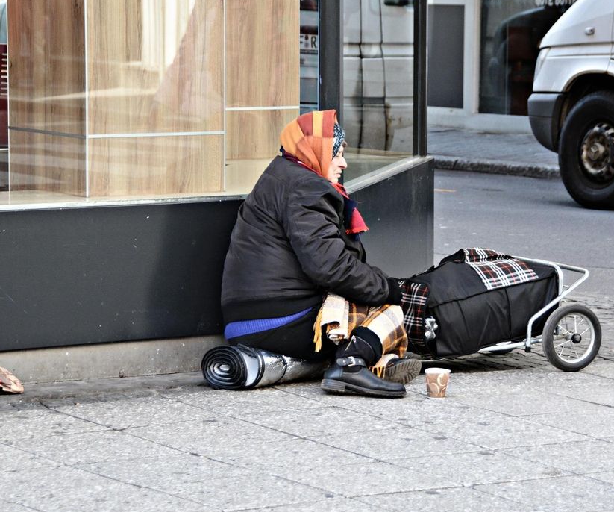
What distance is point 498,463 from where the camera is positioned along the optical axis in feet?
30.1

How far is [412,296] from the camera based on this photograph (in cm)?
1164

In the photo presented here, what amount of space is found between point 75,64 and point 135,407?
1.91 metres

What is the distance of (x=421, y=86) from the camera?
51.9ft

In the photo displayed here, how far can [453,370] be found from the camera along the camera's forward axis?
12.2 meters

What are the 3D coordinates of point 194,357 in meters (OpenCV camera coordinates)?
(-0.48, 0.43, 11.88)

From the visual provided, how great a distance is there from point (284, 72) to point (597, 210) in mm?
10522

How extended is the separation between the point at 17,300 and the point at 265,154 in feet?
7.32

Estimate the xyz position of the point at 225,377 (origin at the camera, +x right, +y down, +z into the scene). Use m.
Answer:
(-0.33, 0.49, 11.16)

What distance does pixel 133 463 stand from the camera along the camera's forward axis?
9100 millimetres

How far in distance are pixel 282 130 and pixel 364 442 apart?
331cm

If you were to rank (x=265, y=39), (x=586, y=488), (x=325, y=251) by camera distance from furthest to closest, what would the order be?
(x=265, y=39) > (x=325, y=251) > (x=586, y=488)

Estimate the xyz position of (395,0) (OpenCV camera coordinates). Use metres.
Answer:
(0.49, -1.40, 15.22)

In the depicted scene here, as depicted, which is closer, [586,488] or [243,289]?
[586,488]

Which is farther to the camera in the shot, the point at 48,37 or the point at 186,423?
the point at 48,37

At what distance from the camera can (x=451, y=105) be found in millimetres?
36732

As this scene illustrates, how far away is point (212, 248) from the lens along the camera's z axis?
11815 mm

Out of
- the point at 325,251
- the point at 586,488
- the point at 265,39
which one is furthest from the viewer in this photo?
the point at 265,39

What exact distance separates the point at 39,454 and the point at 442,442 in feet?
4.68

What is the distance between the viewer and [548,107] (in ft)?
79.5

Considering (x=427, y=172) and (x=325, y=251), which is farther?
(x=427, y=172)

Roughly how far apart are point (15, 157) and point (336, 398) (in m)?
2.17

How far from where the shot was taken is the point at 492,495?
335 inches
